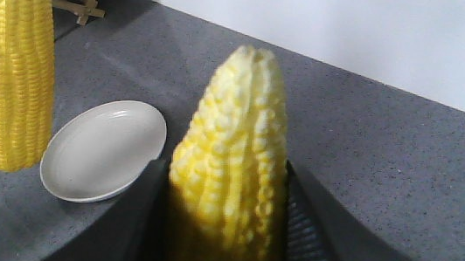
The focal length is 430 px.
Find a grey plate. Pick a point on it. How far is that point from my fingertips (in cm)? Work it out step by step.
Where the fingertips would meet: pixel (228, 191), depth ~ 12.0 cm
Grey plate: pixel (105, 147), depth ~ 69.3 cm
Ahead = object depth - fingertip depth = 69.3 - 12.0 = 57.3 cm
Right of the fingertips ~ -19.7 cm
Down from the fingertips ~ 7.3 cm
Total distance = sqrt(ahead**2 + right**2 + down**2) = sqrt(57.3**2 + (-19.7)**2 + 7.3**2) = 61.0 cm
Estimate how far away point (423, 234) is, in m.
0.481
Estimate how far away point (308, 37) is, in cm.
74.1
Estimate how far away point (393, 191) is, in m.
0.529
